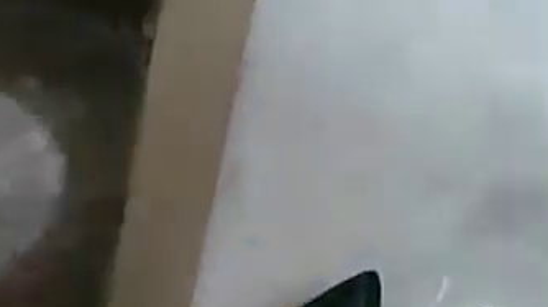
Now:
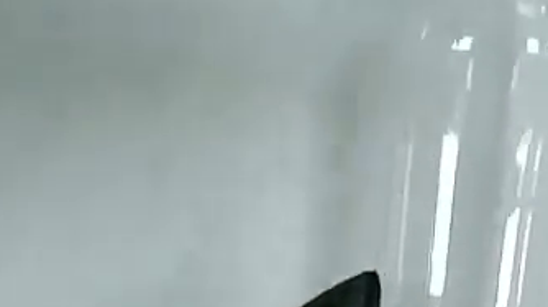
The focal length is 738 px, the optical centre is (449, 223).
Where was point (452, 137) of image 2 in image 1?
out of view
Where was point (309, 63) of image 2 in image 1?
out of view
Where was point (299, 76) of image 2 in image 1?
out of view
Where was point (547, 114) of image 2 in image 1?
out of view
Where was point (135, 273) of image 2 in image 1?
out of view
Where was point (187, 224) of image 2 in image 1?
out of view
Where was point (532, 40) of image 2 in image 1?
out of view
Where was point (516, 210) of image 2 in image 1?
out of view
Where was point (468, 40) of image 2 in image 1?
out of view
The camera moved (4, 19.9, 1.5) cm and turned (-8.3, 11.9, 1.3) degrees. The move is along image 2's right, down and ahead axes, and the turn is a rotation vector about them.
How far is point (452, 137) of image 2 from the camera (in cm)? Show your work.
In image 1: out of view, so can't triangulate
Depth by eye ≈ 19.0 cm
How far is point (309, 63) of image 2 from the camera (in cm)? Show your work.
In image 1: out of view, so can't triangulate
Depth by eye ≈ 17.7 cm
